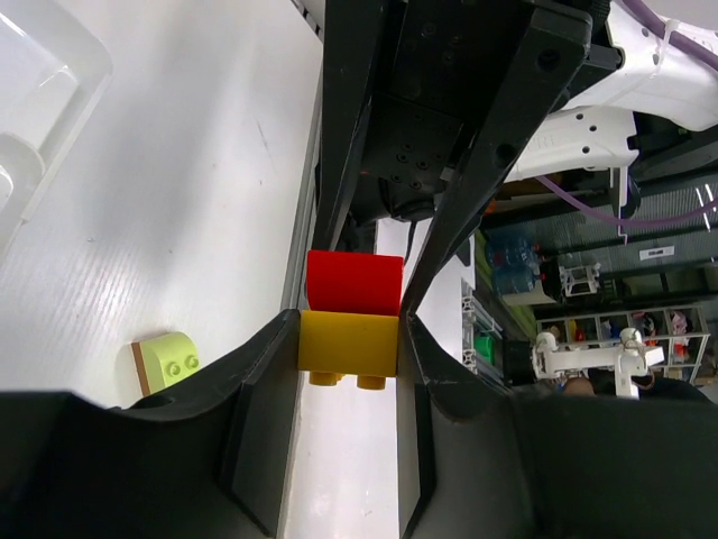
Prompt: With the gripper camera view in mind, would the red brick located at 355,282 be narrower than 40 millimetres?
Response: Yes

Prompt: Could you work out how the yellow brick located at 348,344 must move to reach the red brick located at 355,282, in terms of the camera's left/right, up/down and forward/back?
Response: 2 millimetres to the right, then 19 millimetres up, then 6 millimetres forward

